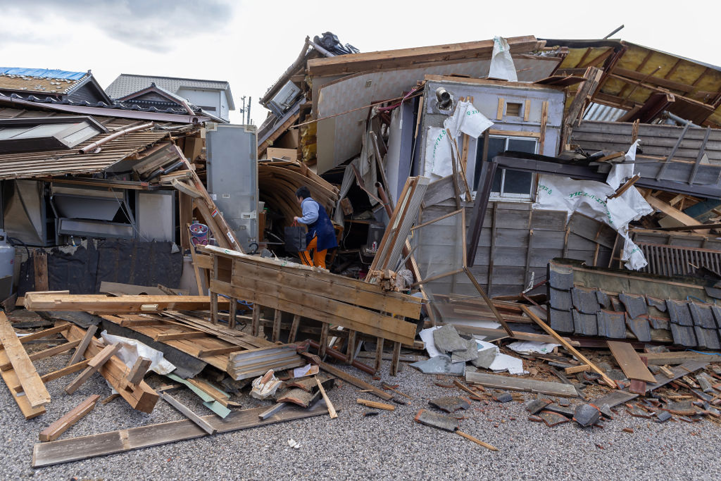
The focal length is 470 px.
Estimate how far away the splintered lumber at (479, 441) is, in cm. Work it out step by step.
Edges: (455, 431), (497, 450)
Real span ≈ 41.8 cm
Apparent span = sqrt((497 - 455)^2 + (450 - 431)^2) = 46 px
Distance = focal length * real span / apparent span = 470 * 41.8 / 46 = 427.1 cm
